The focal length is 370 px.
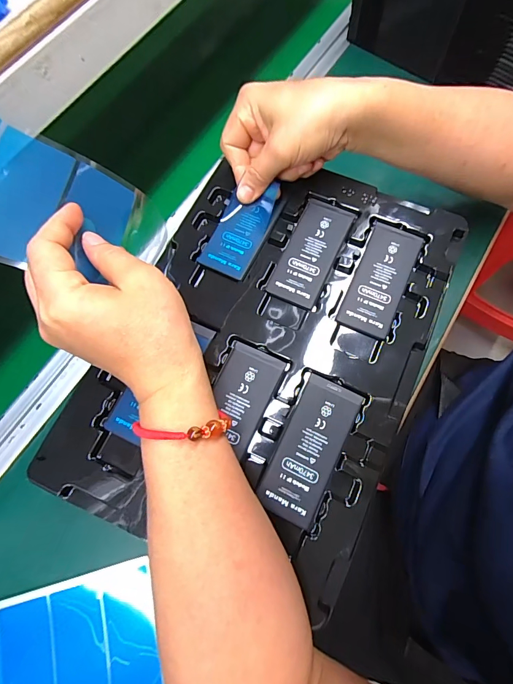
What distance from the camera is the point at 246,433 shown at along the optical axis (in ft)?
0.900

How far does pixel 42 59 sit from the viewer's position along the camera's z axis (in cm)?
24.7

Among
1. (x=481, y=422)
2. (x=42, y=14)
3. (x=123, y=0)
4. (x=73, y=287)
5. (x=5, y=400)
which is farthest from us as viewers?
(x=5, y=400)

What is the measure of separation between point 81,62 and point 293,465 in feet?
1.064

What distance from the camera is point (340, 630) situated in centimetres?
41.0

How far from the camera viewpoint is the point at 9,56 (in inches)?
9.13

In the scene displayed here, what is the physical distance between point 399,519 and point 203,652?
36.4cm

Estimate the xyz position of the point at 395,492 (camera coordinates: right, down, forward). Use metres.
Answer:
(0.191, 0.205, 0.497)

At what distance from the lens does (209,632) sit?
0.628 feet

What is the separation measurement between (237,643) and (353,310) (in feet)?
0.731

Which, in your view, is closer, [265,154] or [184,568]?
[184,568]

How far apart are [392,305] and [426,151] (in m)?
0.137

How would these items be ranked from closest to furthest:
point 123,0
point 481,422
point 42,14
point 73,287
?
point 73,287, point 42,14, point 123,0, point 481,422

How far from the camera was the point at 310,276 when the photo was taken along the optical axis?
0.305m

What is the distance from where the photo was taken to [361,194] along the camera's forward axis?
0.322 meters

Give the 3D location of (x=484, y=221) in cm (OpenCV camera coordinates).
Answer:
(26.4, -14.0, 40.6)

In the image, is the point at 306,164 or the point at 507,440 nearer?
the point at 507,440

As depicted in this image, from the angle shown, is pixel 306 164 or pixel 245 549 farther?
pixel 306 164

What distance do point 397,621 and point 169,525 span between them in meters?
0.343

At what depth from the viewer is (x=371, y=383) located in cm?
27.3

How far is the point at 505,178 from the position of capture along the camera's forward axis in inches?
12.54

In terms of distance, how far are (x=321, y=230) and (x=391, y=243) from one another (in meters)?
0.060

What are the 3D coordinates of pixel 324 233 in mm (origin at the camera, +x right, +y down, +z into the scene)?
(60, -95, 317)
